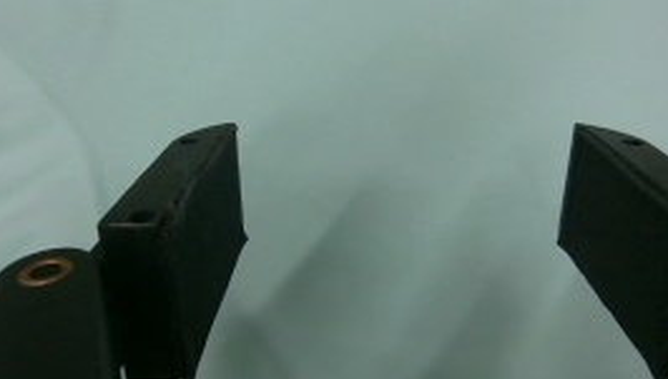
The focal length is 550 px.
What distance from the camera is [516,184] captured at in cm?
13.0

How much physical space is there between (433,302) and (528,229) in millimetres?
29

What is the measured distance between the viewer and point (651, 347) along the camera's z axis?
0.075 meters

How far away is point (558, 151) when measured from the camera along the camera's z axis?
13.3 centimetres

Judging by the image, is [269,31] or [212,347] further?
[269,31]

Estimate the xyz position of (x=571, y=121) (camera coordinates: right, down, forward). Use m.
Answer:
(0.061, -0.017, 0.136)

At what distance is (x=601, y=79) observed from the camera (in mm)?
141

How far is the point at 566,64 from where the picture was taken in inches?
5.64

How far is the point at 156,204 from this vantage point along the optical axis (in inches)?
2.83

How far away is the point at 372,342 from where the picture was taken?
0.385ft

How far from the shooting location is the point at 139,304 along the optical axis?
0.070m

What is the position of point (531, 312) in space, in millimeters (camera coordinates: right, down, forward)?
(43, 27, 119)

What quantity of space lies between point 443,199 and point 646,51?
0.243 ft

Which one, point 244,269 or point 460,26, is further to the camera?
point 460,26

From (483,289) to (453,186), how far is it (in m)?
0.025

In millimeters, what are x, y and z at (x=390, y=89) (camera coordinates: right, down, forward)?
(15, -26, 141)

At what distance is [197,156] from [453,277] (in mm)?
65

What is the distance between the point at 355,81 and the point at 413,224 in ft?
0.137

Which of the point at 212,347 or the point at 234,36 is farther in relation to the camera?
the point at 234,36

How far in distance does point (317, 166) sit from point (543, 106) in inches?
2.39

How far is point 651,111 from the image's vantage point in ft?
0.450
